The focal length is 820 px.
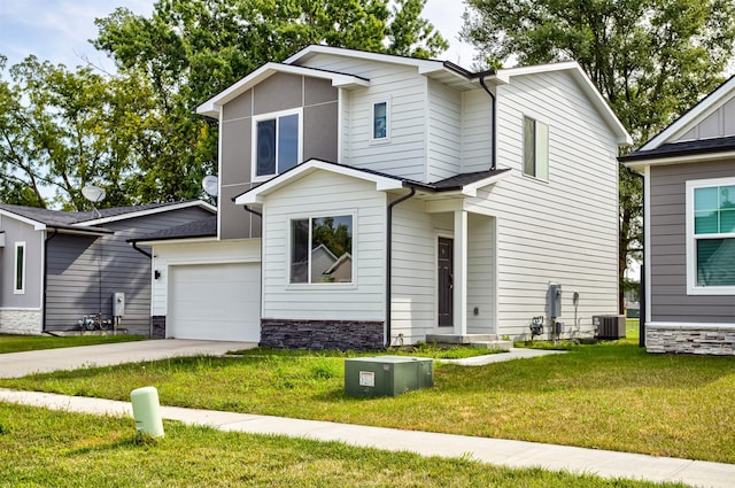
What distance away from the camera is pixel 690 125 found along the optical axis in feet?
48.3

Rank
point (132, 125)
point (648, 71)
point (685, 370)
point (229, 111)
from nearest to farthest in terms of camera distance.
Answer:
point (685, 370) → point (229, 111) → point (648, 71) → point (132, 125)

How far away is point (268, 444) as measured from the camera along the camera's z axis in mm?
7457

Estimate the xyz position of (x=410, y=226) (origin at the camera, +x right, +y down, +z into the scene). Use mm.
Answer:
(870, -348, 16578)

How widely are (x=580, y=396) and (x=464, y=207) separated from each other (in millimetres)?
7059

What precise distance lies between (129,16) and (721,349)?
1386 inches

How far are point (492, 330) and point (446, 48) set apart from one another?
2007cm

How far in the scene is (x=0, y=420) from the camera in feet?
29.0

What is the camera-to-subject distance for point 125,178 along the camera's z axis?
42.5 meters

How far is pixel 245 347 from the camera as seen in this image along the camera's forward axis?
59.2ft

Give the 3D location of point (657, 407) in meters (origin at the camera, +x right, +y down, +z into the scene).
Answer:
(3.21, 1.81, 9.09)

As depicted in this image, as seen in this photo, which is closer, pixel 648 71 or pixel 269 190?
pixel 269 190

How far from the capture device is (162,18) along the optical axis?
112 ft

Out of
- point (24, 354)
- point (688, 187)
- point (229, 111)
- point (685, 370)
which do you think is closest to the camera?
point (685, 370)

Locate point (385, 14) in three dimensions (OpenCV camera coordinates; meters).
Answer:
(0.74, -9.51, 33.97)

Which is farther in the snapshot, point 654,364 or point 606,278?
point 606,278

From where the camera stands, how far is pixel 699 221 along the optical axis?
14094 mm

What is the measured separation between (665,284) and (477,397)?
19.5 ft

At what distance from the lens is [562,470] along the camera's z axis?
6426 mm

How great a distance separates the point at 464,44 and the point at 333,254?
61.6ft

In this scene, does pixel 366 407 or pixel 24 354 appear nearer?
pixel 366 407

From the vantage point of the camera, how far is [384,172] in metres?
17.7

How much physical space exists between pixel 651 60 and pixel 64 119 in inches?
1139
